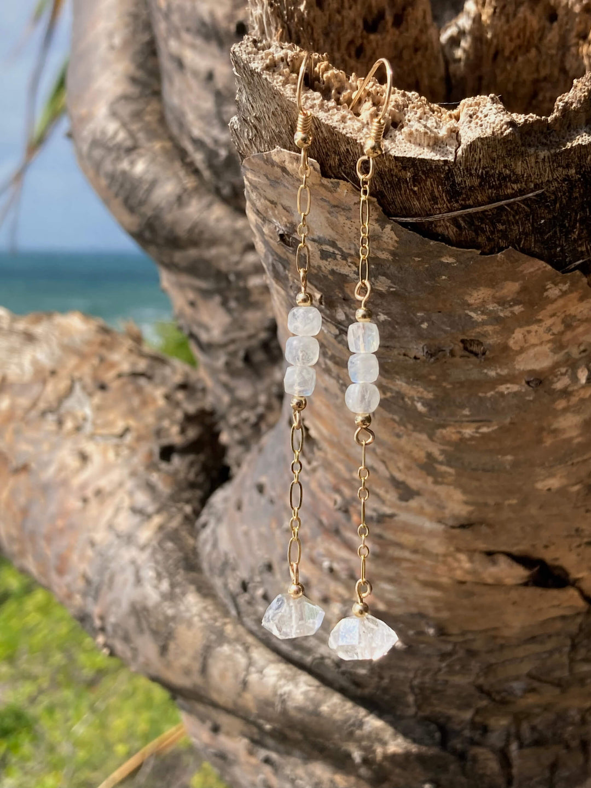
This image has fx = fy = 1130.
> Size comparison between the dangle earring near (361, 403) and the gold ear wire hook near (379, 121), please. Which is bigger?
The dangle earring.
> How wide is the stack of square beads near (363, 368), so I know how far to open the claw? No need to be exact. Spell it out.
Five millimetres.
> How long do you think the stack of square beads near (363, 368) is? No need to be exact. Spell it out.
Sixteen millimetres.
